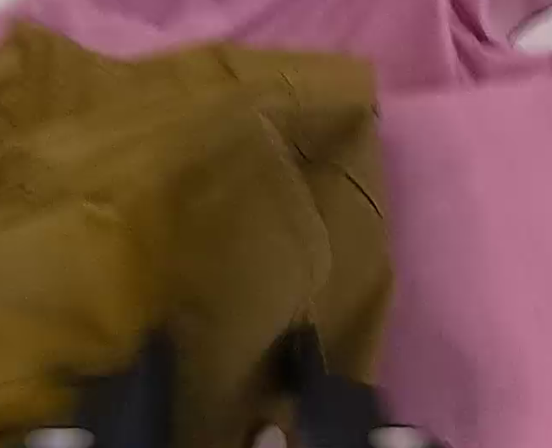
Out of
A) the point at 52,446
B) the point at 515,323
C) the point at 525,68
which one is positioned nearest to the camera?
the point at 52,446

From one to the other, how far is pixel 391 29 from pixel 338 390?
0.741ft

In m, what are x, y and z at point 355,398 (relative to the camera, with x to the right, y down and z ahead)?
(0.015, 0.032, 0.091)

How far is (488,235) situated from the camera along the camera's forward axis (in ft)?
0.61

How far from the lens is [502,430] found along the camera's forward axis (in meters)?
0.15

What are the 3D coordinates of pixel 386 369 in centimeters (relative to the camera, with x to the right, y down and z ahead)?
(3.8, 4.9, 17.1)

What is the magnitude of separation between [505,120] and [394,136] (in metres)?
0.05

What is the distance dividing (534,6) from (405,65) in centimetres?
9.7

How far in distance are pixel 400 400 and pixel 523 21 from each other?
9.29 inches

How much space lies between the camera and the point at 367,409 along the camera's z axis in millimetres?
88

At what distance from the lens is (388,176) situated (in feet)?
0.71

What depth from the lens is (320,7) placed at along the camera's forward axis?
28.9cm

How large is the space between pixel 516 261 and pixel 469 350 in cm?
3.8

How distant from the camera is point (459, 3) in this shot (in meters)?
0.24

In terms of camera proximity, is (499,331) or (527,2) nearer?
(499,331)

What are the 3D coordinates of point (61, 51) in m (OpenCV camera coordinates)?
(-0.120, -0.098, 0.266)

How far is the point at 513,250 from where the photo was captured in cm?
18.1

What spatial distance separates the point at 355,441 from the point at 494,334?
0.11 metres

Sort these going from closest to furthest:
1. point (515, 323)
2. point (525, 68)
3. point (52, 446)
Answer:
point (52, 446) < point (515, 323) < point (525, 68)

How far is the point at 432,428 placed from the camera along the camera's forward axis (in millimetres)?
155

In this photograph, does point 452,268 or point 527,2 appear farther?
point 527,2

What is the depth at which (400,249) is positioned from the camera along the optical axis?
195 millimetres
